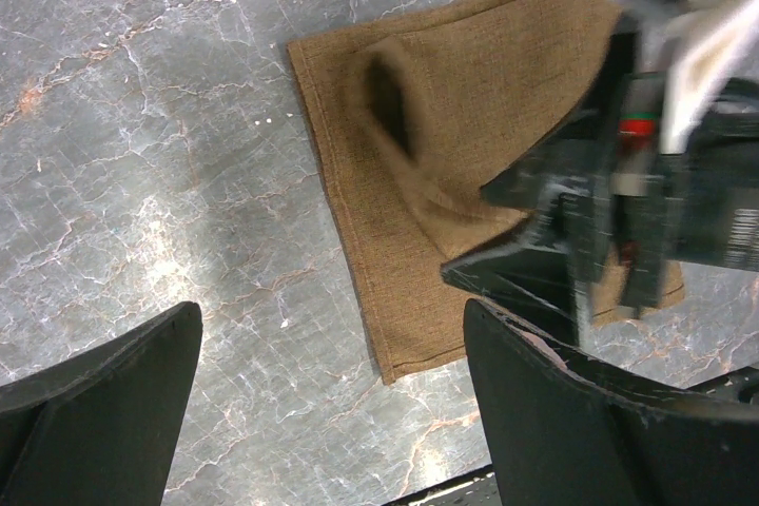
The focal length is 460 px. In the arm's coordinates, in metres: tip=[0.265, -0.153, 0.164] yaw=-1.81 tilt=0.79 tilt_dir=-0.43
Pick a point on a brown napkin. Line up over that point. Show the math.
Brown napkin: pixel (439, 86)
Where the gripper would land: (287, 257)
Error right in the image ≈ 0.101 m
Error up in the image ≈ 0.113 m
Image right, in the arm's axes = (cos(yaw), sin(yaw)) = (cos(-1.81), sin(-1.81)) = (-0.237, -0.972)
Image up, in the arm's axes = (-sin(yaw), cos(yaw)) = (0.972, -0.237)
Move = error right × image right + error up × image up = 0.101 × (-0.237, -0.972) + 0.113 × (0.972, -0.237) = (0.086, -0.125) m
Target = tip + move = (0.265, -0.153) + (0.086, -0.125) = (0.351, -0.278) m
Length of the move = √(0.086² + (-0.125)²) = 0.152 m
Lined up before the move (within 0.02 m)? 0.152 ≥ 0.02, so no
